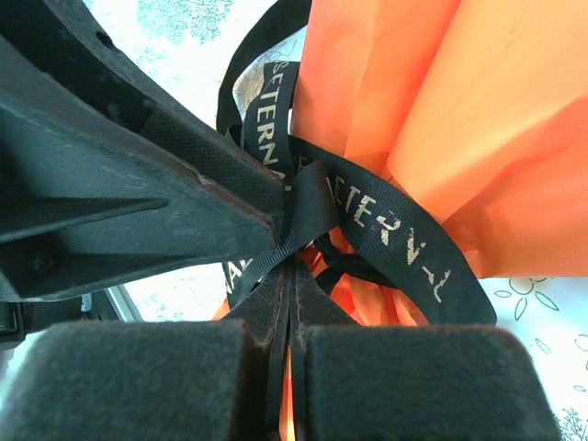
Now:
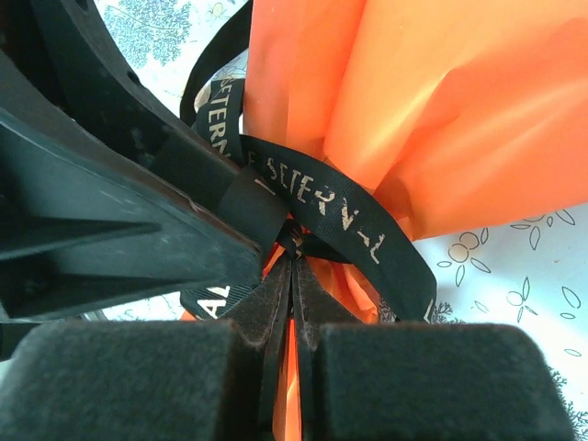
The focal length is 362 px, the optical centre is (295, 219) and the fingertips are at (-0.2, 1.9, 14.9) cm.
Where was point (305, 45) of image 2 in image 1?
[376, 45]
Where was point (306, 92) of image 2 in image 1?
[374, 99]
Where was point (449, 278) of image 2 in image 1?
[507, 310]
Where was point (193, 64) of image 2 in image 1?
[236, 46]
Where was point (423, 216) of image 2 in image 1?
[499, 254]
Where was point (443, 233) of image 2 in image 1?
[519, 275]
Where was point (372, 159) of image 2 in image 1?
[448, 185]
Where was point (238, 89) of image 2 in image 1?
[289, 80]
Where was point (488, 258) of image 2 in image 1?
[557, 294]
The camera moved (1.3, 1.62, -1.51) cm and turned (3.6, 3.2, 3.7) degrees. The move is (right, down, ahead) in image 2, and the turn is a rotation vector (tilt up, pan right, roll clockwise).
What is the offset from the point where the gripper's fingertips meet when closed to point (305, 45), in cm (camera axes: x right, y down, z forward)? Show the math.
In image 1: (376, 45)
Lens distortion: small
Without the rotation = (376, 45) rotated by (-3.6, -3.2, -3.7) degrees = (343, 70)
Disparity in x = 343 - 305 = 38 px
Pixels from centre = 343 - 295 = 48 px
Depth = (focal length · move right - pixels from centre · move ahead) / disparity = (362 · 1.3 - 48 · (-1.51)) / 38 = (470.6 - (-72.48)) / 38 = 543.08 / 38 = 14.3 cm
Right of the camera = (x - centre x) · depth / focal length = (305 - 295) · 14.3 / 362 = 0.4 cm
Down from the camera = (y - centre y) · depth / focal length = (45 - 219) · 14.3 / 362 = -6.9 cm
From the fingertips = (right, down, depth) - fingertips = (0.4, -6.9, 14.3) - (-0.2, 1.9, 14.9) = (0.6, -8.8, -0.6) cm
Would closing now pinch that exact spot? no
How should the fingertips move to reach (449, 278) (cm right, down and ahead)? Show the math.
In image 1: (507, 310)
Lens distortion: small
Without the rotation = (507, 310) rotated by (-3.6, -3.2, -3.7) degrees = (490, 318)
Disparity in x = 490 - 449 = 41 px
Pixels from centre = 490 - 295 = 195 px
Depth = (focal length · move right - pixels from centre · move ahead) / disparity = (362 · 1.3 - 195 · (-1.51)) / 41 = (470.6 - (-294.45)) / 41 = 765.05 / 41 = 18.7 cm
Right of the camera = (x - centre x) · depth / focal length = (449 - 295) · 18.7 / 362 = 8.0 cm
Down from the camera = (y - centre y) · depth / focal length = (278 - 219) · 18.7 / 362 = 3.0 cm
From the fingertips = (right, down, depth) - fingertips = (8.0, 3.0, 18.7) - (-0.2, 1.9, 14.9) = (8.2, 1.1, 3.8) cm
Would closing now pinch that exact spot? no
